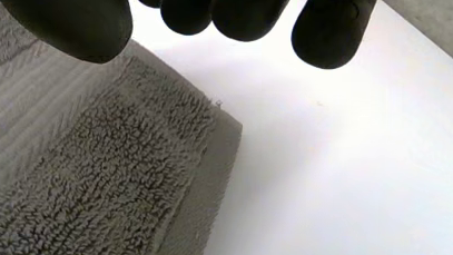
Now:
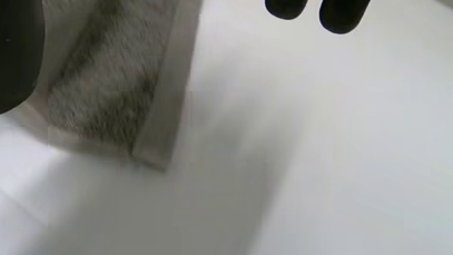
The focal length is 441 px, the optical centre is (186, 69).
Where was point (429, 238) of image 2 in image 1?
out of view
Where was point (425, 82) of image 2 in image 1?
out of view
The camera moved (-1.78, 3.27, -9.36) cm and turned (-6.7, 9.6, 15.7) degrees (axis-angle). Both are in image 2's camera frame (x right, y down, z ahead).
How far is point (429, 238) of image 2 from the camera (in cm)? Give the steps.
In image 1: out of view, so can't triangulate
Depth ≈ 31.2 cm
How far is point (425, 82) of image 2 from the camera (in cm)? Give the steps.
In image 1: out of view, so can't triangulate
Depth ≈ 41.4 cm
